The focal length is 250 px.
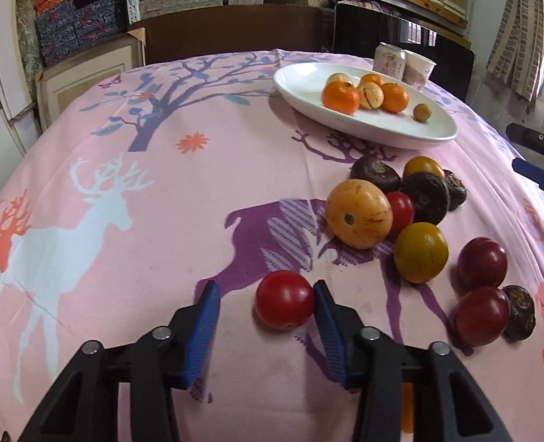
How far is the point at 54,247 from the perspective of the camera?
13.1cm

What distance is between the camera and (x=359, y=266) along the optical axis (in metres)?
0.146

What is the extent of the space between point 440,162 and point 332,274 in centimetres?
21.4

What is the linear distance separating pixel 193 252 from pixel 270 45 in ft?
3.736

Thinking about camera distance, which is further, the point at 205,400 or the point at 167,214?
the point at 167,214

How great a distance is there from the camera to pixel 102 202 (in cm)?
16.9

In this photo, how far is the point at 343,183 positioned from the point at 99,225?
0.177 meters

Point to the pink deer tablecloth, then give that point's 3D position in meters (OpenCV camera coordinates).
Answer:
(109,283), at (-0.101, 0.039, 0.126)

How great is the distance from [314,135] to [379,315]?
0.604 feet

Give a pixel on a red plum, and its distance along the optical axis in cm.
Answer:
(285,300), 10.8 cm

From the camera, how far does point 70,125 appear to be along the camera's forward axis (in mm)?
258

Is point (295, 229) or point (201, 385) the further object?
point (295, 229)

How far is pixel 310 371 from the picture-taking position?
105 mm

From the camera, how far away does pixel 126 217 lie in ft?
0.532

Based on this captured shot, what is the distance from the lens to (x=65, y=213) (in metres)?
0.153

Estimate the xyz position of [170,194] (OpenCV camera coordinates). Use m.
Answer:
(-0.078, -0.021, 0.179)

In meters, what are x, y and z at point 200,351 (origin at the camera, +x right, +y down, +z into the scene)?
(-0.025, 0.047, 0.077)

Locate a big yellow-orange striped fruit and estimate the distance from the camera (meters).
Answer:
(360, 214), 0.134 meters

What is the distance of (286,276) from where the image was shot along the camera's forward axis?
0.381 feet

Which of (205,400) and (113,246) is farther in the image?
(113,246)
